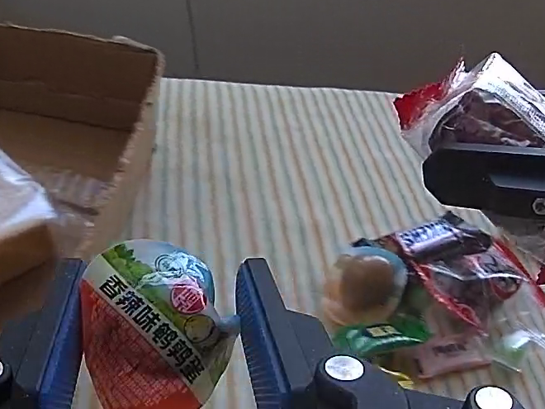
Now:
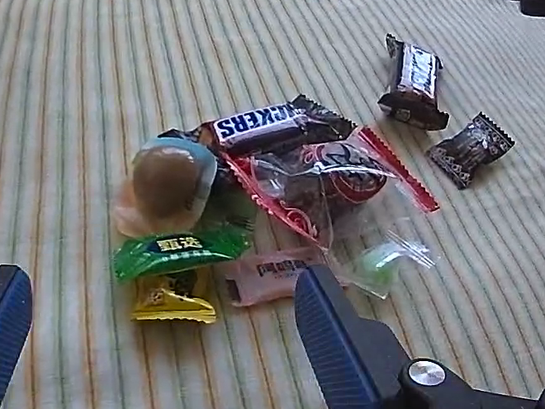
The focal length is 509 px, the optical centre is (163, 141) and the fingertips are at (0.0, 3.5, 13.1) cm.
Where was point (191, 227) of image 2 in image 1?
[386, 318]
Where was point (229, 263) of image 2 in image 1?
[418, 346]
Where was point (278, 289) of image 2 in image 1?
[448, 365]
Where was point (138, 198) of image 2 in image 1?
[343, 295]
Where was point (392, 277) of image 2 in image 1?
[522, 356]
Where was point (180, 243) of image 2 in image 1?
[384, 331]
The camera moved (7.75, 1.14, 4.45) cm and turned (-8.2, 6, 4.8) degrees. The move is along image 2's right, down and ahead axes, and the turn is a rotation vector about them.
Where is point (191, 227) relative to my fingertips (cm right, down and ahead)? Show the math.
Same point in image 1: (386, 318)
Lens distortion: too large to triangulate
Depth by eye ≈ 19.2 cm
Right of the camera = (x − centre x) × depth / focal length = (191 − 163) × 19.2 / 509 = 1.1 cm
Down from the camera = (y − centre y) × depth / focal length = (227 − 141) × 19.2 / 509 = 3.2 cm
Offset = (right, down, depth) − fingertips = (1.1, 3.2, 19.2) − (0.0, 3.5, 13.1) = (1.1, -0.3, 6.1) cm
Would closing now pinch that exact spot? no
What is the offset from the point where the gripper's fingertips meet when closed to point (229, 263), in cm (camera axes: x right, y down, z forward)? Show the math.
Same point in image 1: (418, 346)
Lens distortion: too large to triangulate
Depth by eye ≈ 18.6 cm
Right of the camera ≈ 2.5 cm
Down from the camera ≈ 4.6 cm
Offset = (right, down, depth) − fingertips = (2.5, 4.6, 18.6) − (0.0, 3.5, 13.1) = (2.5, 1.1, 5.5) cm
Would closing now pinch that exact spot? no
